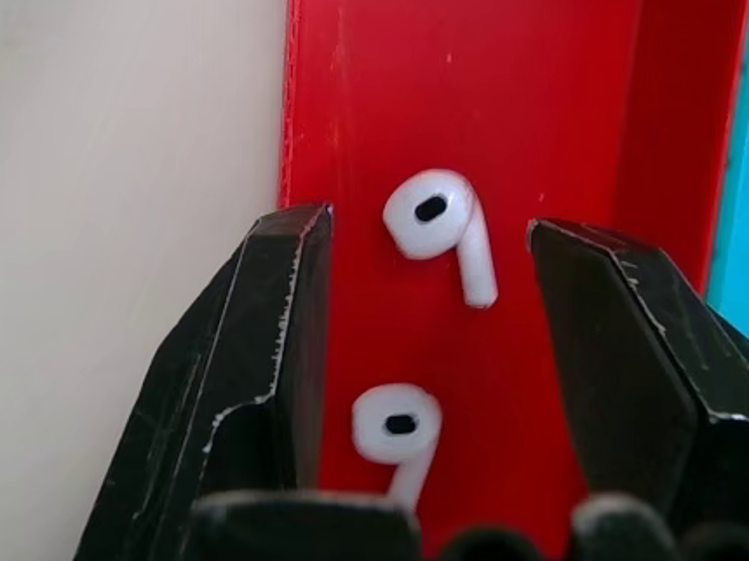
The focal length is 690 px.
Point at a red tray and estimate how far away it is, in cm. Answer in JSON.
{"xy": [431, 9], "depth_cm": 12.8}
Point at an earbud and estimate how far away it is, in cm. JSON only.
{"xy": [434, 213], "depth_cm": 12.9}
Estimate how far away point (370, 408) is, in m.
0.13
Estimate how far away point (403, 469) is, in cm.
13.4
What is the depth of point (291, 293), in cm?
7.2
